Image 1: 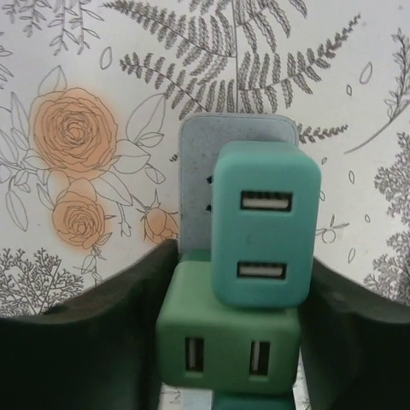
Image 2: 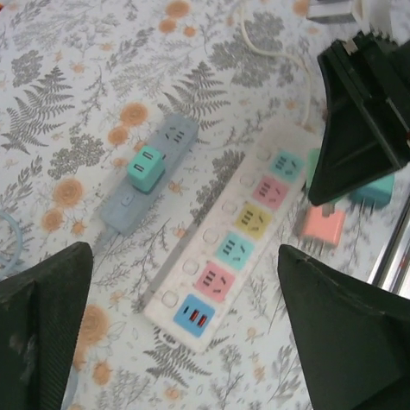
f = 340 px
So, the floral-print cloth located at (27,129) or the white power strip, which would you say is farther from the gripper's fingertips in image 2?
The floral-print cloth

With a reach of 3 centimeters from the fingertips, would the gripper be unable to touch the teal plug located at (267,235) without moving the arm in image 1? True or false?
True

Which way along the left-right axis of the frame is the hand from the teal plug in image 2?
Right

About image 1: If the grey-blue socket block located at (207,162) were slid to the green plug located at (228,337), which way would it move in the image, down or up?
Down

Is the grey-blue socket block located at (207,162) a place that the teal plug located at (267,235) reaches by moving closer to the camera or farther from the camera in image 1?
Farther

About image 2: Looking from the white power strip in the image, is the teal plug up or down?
Up

